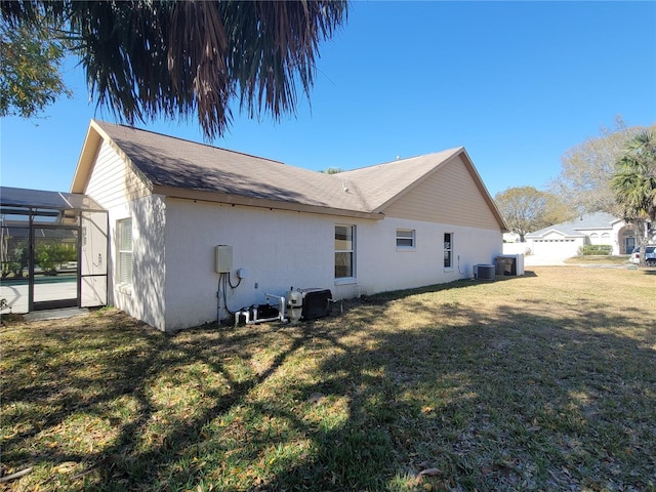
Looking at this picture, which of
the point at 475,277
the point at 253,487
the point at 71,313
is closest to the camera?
the point at 253,487

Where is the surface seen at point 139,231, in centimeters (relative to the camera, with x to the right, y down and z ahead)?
(-409, -32, 686)

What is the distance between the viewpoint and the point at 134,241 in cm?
706

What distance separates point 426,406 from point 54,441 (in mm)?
3556

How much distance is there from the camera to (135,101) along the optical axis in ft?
11.3

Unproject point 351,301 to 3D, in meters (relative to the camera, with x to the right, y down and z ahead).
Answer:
(0.68, 1.66, 9.36)

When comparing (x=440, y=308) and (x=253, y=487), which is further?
(x=440, y=308)

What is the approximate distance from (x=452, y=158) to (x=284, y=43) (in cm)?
1269

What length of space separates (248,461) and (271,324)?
172 inches

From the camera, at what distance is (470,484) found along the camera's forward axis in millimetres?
2316

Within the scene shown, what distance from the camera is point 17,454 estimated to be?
8.72ft

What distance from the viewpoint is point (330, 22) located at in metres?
2.90

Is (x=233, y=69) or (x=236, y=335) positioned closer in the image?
(x=233, y=69)

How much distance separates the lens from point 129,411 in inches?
130

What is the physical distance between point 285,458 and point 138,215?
20.6ft

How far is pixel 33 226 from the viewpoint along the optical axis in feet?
25.3

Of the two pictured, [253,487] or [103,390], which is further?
[103,390]

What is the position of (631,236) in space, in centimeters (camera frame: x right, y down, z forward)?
(3428, -110, 3559)

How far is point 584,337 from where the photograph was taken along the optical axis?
18.9 ft

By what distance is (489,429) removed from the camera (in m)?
2.98

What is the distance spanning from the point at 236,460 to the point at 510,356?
4.24 metres

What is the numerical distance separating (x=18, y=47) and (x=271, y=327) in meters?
6.26

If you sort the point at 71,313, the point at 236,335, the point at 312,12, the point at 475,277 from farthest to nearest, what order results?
1. the point at 475,277
2. the point at 71,313
3. the point at 236,335
4. the point at 312,12
